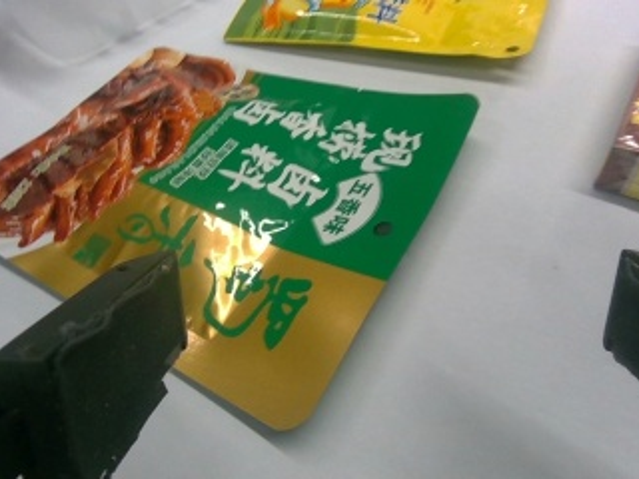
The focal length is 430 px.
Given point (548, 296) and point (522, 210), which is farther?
point (522, 210)

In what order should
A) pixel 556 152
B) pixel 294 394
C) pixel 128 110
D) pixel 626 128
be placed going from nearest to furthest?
pixel 294 394 < pixel 626 128 < pixel 556 152 < pixel 128 110

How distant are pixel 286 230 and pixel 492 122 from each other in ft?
0.384

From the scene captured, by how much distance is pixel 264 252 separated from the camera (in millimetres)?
177

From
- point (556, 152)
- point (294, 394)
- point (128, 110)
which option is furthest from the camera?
point (128, 110)

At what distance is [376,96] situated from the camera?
0.728 feet

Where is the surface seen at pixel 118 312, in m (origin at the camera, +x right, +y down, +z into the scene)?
(-0.031, 0.011, 0.070)

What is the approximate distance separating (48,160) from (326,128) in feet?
0.479

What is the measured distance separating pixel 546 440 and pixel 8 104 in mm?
357

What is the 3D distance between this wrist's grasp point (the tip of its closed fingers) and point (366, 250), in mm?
55

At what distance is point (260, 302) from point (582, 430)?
11.4 centimetres

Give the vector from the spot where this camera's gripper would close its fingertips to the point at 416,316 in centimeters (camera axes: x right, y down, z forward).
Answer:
(1.7, 2.0, 4.5)

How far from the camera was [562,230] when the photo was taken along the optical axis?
0.166m

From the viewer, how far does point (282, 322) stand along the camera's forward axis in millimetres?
156

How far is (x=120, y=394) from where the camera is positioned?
2.75 inches

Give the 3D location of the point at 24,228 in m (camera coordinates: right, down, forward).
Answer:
(-0.137, -0.005, 0.214)

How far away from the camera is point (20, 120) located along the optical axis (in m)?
0.288

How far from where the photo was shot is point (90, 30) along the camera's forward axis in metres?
0.311

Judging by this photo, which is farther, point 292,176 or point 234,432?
point 292,176

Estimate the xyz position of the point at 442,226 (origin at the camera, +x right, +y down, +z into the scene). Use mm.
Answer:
(52, -5, 178)

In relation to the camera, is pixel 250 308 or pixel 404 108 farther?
pixel 404 108

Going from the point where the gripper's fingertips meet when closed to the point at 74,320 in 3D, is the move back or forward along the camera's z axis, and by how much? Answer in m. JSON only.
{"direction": "back", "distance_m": 0.045}

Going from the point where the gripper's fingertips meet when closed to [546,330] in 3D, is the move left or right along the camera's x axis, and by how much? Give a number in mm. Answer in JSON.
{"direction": "right", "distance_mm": 60}

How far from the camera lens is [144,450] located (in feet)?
0.477

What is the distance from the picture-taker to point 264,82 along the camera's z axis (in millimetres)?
252

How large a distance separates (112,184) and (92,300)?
160 mm

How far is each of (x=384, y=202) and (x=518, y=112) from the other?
0.094m
